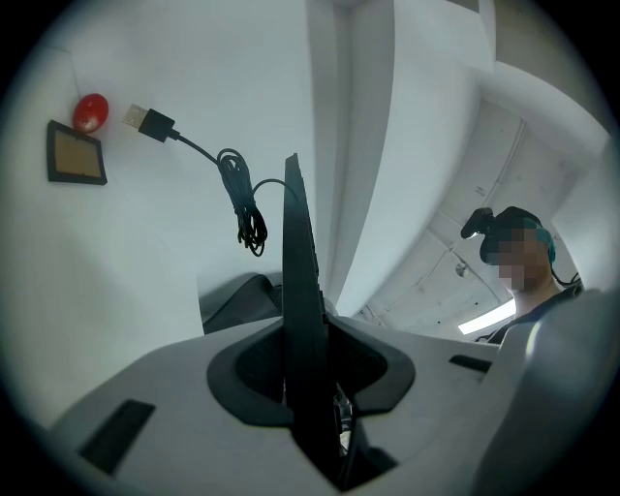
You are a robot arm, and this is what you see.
- distance from camera to point (285, 353) (meters): 0.085
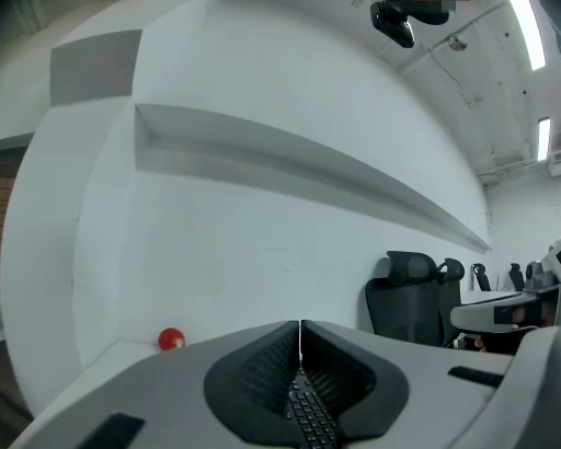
- distance from camera to point (213, 161) (meters): 0.603
